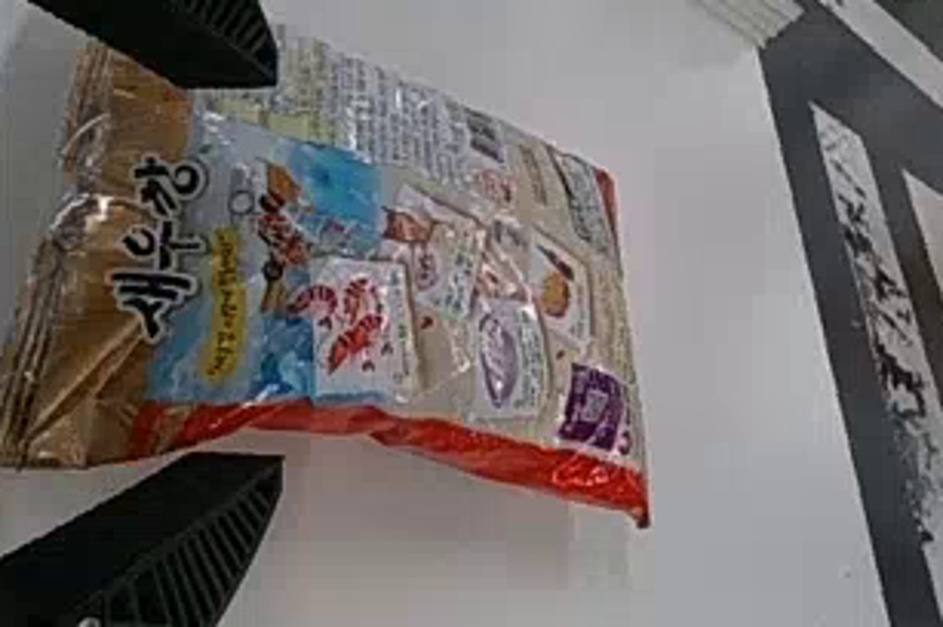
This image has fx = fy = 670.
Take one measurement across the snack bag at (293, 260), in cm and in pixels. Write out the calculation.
Physical size ≈ 18.9 cm
Edges: (47, 238), (622, 291)
Size in pixels = √((622 − 47)² + (291 − 238)²) = 577 px
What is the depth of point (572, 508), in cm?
27.2
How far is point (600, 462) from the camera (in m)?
0.233
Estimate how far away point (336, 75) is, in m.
0.227
